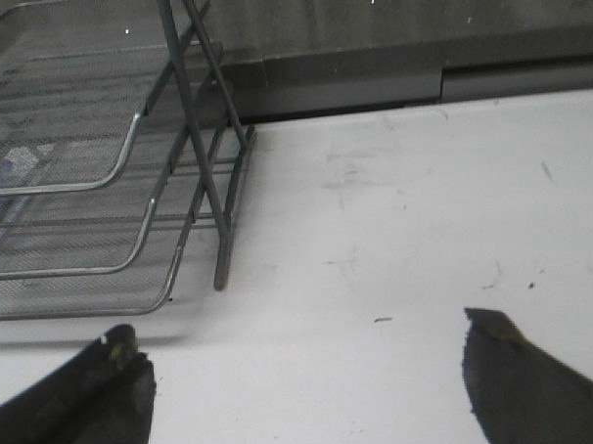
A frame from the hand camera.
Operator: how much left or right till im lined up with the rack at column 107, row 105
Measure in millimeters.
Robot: Left by 168mm.
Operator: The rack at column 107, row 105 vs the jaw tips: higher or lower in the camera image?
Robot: Higher.
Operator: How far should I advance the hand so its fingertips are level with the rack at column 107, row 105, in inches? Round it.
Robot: 13in.
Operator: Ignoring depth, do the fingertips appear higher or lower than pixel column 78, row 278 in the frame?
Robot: Lower.
